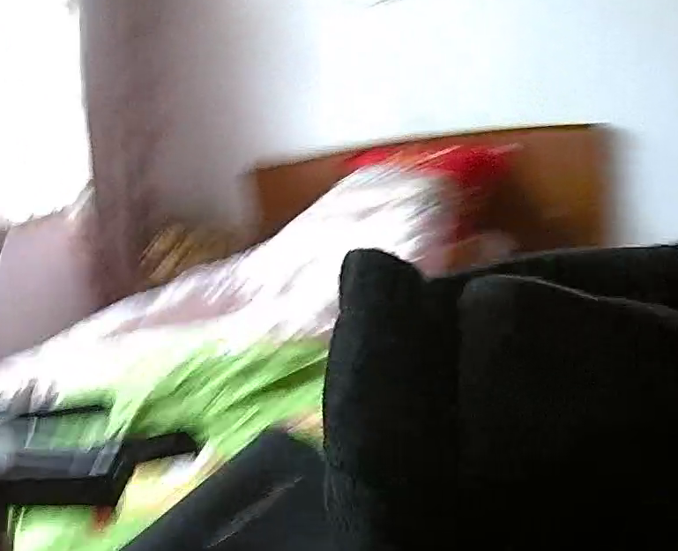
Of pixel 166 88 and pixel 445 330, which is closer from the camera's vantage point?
pixel 445 330

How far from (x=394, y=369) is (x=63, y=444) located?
14.9 centimetres

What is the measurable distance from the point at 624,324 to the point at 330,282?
4.443ft

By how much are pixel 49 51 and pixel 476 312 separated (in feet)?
9.209

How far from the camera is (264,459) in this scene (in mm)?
333

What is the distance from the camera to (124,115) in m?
2.348

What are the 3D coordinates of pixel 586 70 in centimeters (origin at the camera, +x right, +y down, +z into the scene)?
(71.5, -67.1, 147.8)

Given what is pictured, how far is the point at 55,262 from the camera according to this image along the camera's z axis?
224.1cm

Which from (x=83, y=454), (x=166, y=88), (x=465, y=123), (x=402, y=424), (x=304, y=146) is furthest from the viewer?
(x=166, y=88)

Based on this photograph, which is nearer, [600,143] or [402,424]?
[402,424]

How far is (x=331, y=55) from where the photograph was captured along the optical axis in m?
2.043

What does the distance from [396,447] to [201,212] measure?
2.745 meters

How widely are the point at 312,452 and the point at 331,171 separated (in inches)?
73.37

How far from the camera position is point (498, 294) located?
98 millimetres

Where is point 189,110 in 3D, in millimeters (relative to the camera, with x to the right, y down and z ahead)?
(-764, -848, 2598)

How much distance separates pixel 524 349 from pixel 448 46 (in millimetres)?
1871

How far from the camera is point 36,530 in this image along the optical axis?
1.272ft

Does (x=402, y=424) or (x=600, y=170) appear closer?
(x=402, y=424)

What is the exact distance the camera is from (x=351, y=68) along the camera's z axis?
200.8 centimetres

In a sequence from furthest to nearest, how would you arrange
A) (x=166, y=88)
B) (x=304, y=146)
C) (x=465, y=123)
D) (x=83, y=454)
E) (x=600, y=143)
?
(x=166, y=88) > (x=304, y=146) > (x=465, y=123) > (x=600, y=143) > (x=83, y=454)

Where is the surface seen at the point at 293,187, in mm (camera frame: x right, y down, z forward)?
(-197, -373, 2272)

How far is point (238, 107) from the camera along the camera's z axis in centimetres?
239.6

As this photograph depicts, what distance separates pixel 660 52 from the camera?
1.319 m
